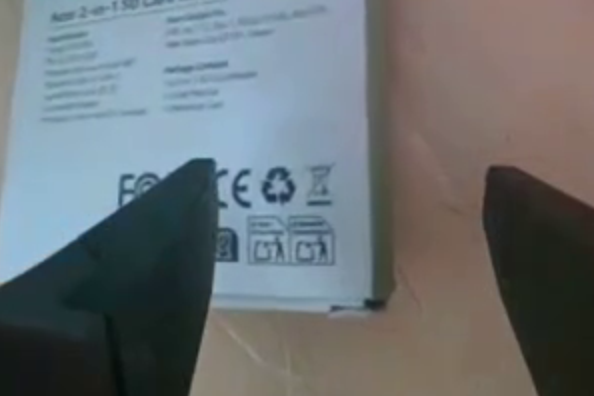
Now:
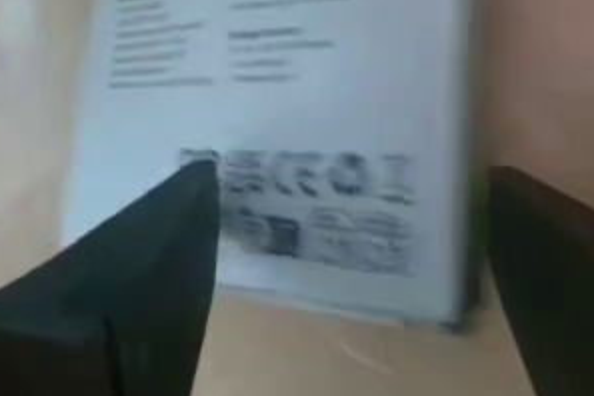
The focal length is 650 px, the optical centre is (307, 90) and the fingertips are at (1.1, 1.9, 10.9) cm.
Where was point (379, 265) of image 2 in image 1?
[309, 259]
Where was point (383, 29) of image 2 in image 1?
[301, 62]
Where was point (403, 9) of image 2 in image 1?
[318, 43]
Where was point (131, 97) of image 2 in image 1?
[63, 129]
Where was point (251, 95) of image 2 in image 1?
[184, 122]
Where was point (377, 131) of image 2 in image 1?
[301, 146]
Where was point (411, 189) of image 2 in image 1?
[334, 193]
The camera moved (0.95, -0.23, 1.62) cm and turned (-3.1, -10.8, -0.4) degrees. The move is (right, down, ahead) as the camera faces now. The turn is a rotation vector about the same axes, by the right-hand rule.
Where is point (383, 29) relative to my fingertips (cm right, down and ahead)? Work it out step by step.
Match in image 1: (301, 62)
Lens distortion: small
Without the rotation = (301, 62) rotated by (3.1, 10.8, 0.4) degrees = (425, 26)
Disparity in x = 425 - 383 = 42 px
Pixels from centre = 425 - 307 = 118 px
Depth = (focal length * move right - pixels from centre * move ahead) / disparity = (650 * 0.95 - 118 * 1.62) / 42 = (617.5 - 191.16) / 42 = 426.34 / 42 = 10.2 cm
Right of the camera = (x - centre x) * depth / focal length = (383 - 307) * 10.2 / 650 = 1.2 cm
Down from the camera = (y - centre y) * depth / focal length = (29 - 90) * 10.2 / 650 = -1.0 cm
From the fingertips = (right, down, depth) - fingertips = (1.2, -1.0, 10.2) - (1.1, 1.9, 10.9) = (0.1, -2.9, -0.7) cm
If I closed now, would that point be between the fingertips? no
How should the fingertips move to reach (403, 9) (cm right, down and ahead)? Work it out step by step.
Match in image 1: (318, 43)
Lens distortion: small
Without the rotation = (318, 43) rotated by (3.1, 10.8, 0.4) degrees = (443, 6)
Disparity in x = 443 - 403 = 40 px
Pixels from centre = 443 - 307 = 136 px
Depth = (focal length * move right - pixels from centre * move ahead) / disparity = (650 * 0.95 - 136 * 1.62) / 40 = (617.5 - 220.32) / 40 = 397.18 / 40 = 9.9 cm
Right of the camera = (x - centre x) * depth / focal length = (403 - 307) * 9.9 / 650 = 1.5 cm
Down from the camera = (y - centre y) * depth / focal length = (9 - 90) * 9.9 / 650 = -1.2 cm
From the fingertips = (right, down, depth) - fingertips = (1.5, -1.2, 9.9) - (1.1, 1.9, 10.9) = (0.4, -3.1, -1.0) cm
If I closed now, would that point be between the fingertips? no
